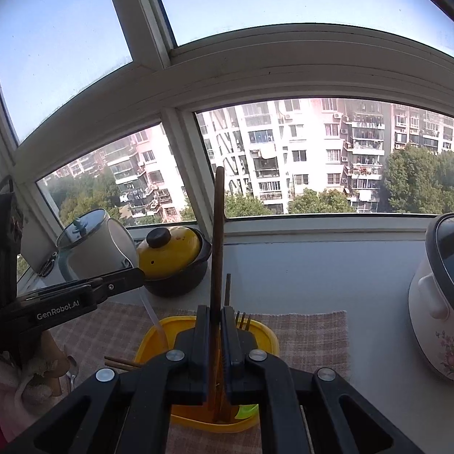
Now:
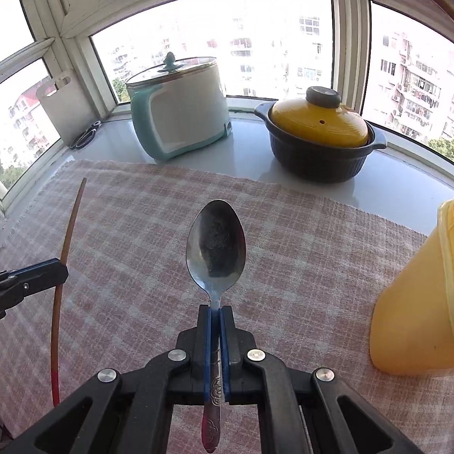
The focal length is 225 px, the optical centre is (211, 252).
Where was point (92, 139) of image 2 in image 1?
[52, 269]
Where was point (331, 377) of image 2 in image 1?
on the gripper
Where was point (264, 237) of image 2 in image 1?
[131, 343]
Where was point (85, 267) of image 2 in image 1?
hidden
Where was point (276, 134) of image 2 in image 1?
hidden
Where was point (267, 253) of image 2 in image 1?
[132, 352]
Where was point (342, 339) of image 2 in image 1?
hidden
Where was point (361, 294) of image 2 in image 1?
hidden
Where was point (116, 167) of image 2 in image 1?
hidden
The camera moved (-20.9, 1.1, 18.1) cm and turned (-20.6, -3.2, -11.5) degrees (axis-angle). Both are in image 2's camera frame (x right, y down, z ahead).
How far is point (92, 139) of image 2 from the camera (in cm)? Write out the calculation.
In image 1: (52, 269)
Lens distortion: too large to triangulate
Estimated depth ≈ 52.3 cm
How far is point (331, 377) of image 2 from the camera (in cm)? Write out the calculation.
In image 1: it moves with the camera, so can't triangulate
Estimated depth ≈ 6.2 cm
